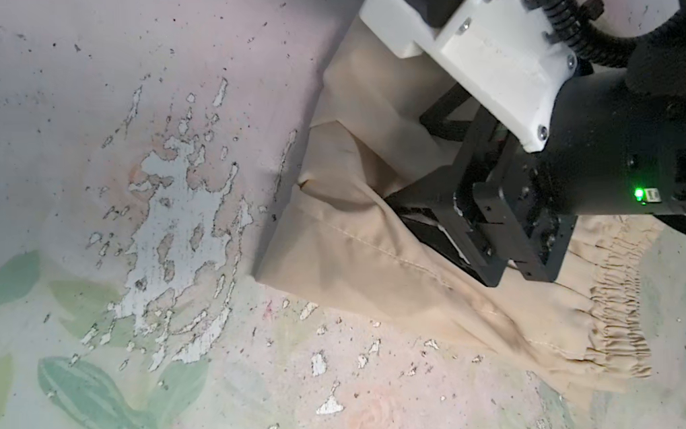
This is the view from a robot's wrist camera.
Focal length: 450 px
Query: How far does pixel (631, 269) lie from the point of view of this shot in cm? Round it. Reply in plain English.
Result: The depth is 37 centimetres.
Query: If I'm looking through this camera, how far away is pixel (190, 119) in cm? Round it. Reply in plain English.
Result: 25 centimetres, roughly.
Query: Guess how far pixel (483, 56) is from the lens. I need it in cm. Round it. Reply in plain English.
Result: Around 18 centimetres.
Query: Is the camera closer to pixel (456, 203) than to pixel (177, 339)? Yes or no?
Result: yes
